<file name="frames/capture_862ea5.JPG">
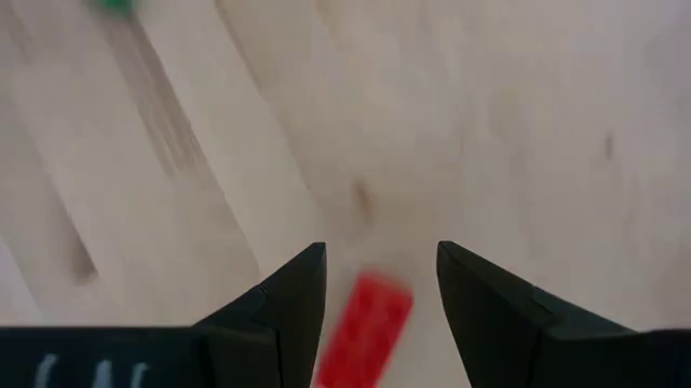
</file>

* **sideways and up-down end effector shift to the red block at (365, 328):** 0.0 inches left and 3.0 inches down
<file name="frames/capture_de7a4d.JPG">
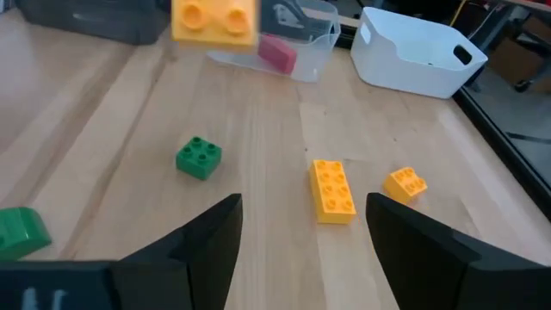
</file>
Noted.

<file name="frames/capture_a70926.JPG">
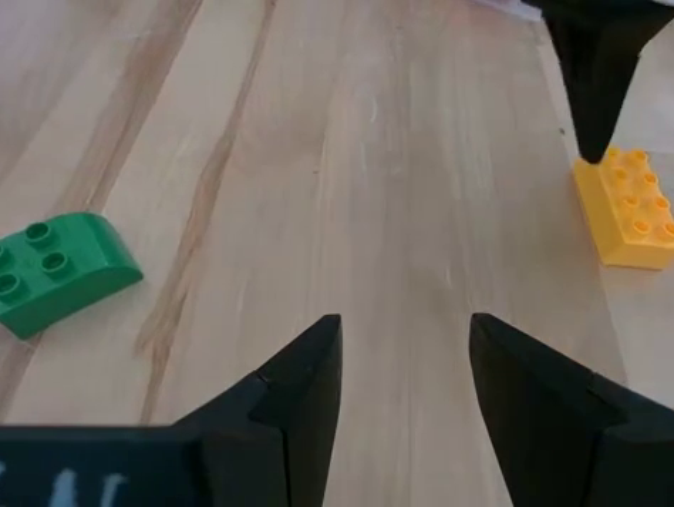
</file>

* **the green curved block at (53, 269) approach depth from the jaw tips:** 1.8 inches
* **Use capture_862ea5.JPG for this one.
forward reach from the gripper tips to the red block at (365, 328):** 2.1 inches
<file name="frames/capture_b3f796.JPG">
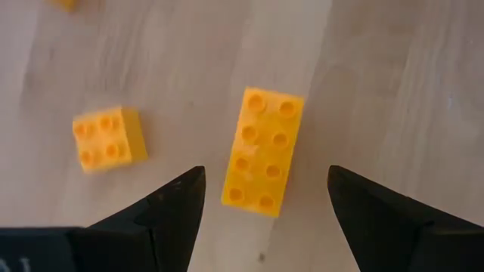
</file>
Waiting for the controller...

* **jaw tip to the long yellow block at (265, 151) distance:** 1.2 inches
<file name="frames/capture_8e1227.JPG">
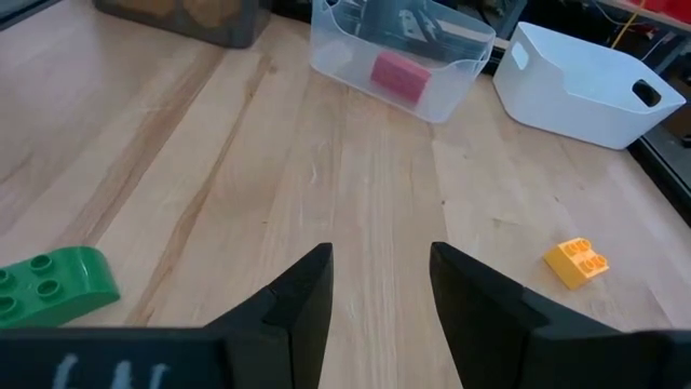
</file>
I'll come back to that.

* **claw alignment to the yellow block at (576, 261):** 6.3 inches right and 3.1 inches down
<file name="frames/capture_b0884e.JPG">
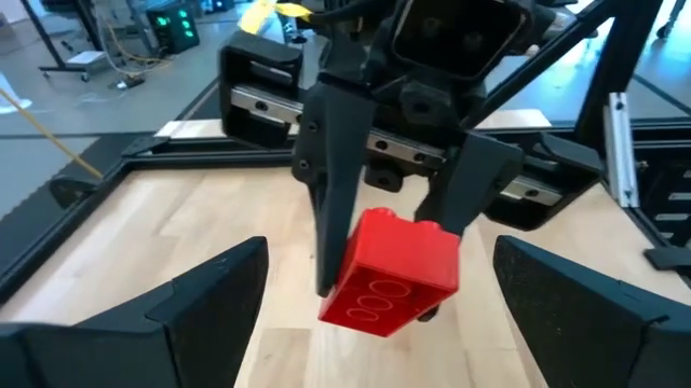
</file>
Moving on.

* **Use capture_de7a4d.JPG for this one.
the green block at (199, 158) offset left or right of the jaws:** 3.1 inches left
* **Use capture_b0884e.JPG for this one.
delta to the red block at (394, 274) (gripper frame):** 0.1 inches right, 0.0 inches down and 0.3 inches back
